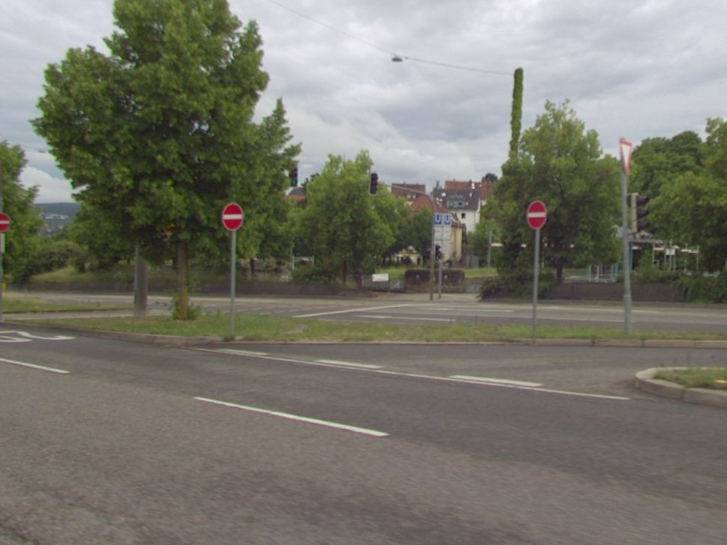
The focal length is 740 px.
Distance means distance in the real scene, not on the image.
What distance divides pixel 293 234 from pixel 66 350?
3054 cm

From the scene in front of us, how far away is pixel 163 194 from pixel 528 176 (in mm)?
19811

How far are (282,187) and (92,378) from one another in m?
11.7

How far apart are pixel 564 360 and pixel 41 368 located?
8.50 meters

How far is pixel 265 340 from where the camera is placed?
16267mm

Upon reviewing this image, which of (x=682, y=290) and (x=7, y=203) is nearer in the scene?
(x=682, y=290)

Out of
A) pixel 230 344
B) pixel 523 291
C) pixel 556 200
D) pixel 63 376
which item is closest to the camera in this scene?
pixel 63 376

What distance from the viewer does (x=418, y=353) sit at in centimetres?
1440

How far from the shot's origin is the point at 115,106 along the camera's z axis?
1970 centimetres

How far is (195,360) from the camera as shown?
44.7ft

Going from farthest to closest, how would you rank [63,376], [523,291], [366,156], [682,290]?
[366,156] → [523,291] → [682,290] → [63,376]

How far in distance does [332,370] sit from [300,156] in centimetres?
1148

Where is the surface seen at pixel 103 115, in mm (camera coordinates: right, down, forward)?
(-6259, -3730, 18999)

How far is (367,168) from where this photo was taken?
153 feet

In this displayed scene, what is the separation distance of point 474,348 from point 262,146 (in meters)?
9.56

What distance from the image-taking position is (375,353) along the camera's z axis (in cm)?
1449

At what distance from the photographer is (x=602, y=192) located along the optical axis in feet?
110

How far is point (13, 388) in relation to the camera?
10.2 meters

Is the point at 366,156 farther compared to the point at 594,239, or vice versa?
the point at 366,156

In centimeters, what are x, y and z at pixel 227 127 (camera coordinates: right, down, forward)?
(-350, -370, 2003)

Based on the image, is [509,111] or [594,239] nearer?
[594,239]

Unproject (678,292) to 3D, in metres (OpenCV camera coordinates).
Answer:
(13.33, 0.85, 30.16)

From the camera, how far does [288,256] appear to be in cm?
5579
